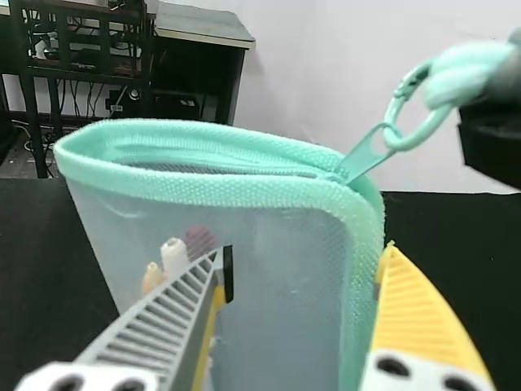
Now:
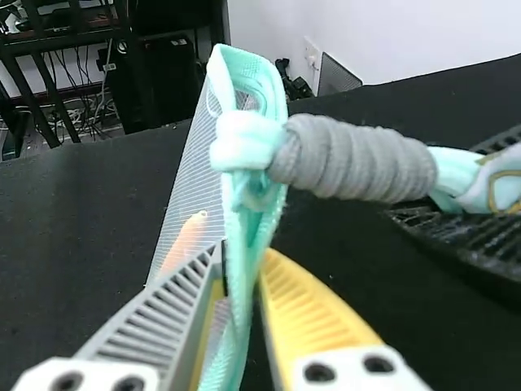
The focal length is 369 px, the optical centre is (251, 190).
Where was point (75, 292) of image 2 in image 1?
[47, 323]
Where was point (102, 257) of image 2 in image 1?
[80, 293]
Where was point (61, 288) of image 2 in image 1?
[34, 316]
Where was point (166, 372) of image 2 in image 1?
on the gripper
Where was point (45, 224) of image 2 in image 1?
[32, 248]
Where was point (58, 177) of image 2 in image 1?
[54, 205]
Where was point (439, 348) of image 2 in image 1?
out of view
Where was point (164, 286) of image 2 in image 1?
on the gripper
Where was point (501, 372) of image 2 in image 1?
out of view
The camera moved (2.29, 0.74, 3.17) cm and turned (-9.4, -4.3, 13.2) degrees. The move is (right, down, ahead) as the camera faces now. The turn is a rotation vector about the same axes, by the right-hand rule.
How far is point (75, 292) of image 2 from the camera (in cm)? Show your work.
Match in image 1: (47, 323)
Lens distortion: small
With the camera's turn undone = (47, 323) rotated by (9.4, 4.3, -13.2) degrees = (116, 291)
Parallax in x = 116 − 75 = 41 px
Pixels from centre = 116 − 251 = -135 px
Depth = (focal length × move right − pixels from centre × move ahead) ÷ parallax = (369 × 2.29 − (-135) × 3.17) ÷ 41 = (845.01 − (-427.95)) ÷ 41 = 1272.96 ÷ 41 = 31.0 cm
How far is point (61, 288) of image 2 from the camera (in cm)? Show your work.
Match in image 1: (34, 316)
Lens distortion: small
With the camera's turn undone = (34, 316) rotated by (9.4, 4.3, -13.2) degrees = (103, 287)
Parallax in x = 103 − 61 = 42 px
Pixels from centre = 103 − 251 = -148 px
Depth = (focal length × move right − pixels from centre × move ahead) ÷ parallax = (369 × 2.29 − (-148) × 3.17) ÷ 42 = (845.01 − (-469.16)) ÷ 42 = 1314.17 ÷ 42 = 31.3 cm
